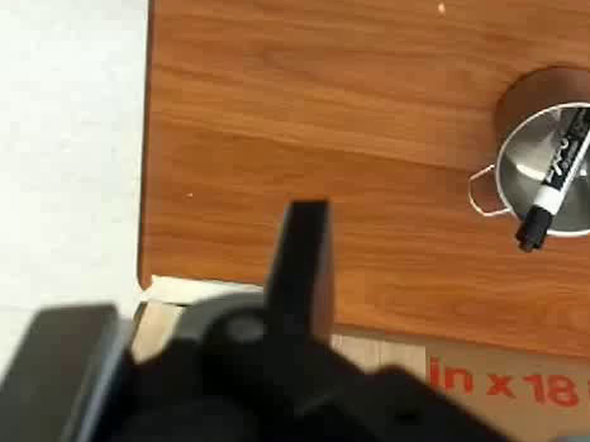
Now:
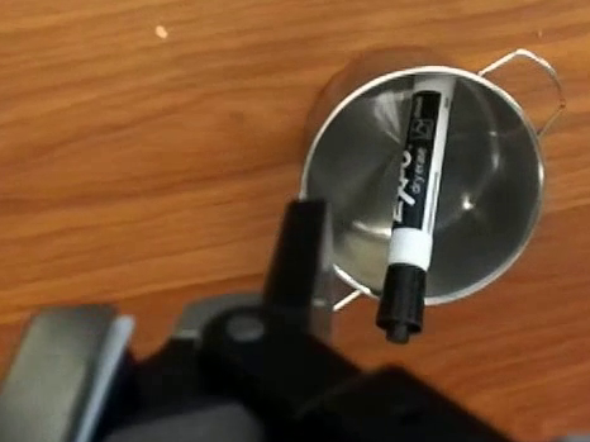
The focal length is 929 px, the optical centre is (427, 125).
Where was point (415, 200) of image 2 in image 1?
[562, 172]
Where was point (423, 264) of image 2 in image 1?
[553, 211]
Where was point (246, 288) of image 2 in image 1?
[429, 172]
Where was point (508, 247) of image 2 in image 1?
out of view
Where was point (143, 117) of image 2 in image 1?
[409, 53]
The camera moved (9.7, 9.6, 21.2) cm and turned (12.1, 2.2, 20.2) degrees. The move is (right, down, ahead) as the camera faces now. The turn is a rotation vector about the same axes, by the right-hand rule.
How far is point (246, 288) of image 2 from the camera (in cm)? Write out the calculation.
Match in image 1: (429, 172)
Lens distortion: small
With the camera's turn undone = (429, 172) rotated by (-12.1, -2.2, -20.2) degrees = (445, 372)
Disparity in x = 445 − 246 = 199 px
Pixels from centre = 445 − 427 = 18 px
Depth = (focal length × move right − pixels from centre × move ahead) / disparity = (929 × 9.7 − 18 × 21.2) / 199 = (9011.3 − 381.6) / 199 = 8629.7 / 199 = 43.4 cm
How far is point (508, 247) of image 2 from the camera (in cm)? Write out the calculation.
Match in image 1: out of view, so can't triangulate
Depth ≈ 39.3 cm
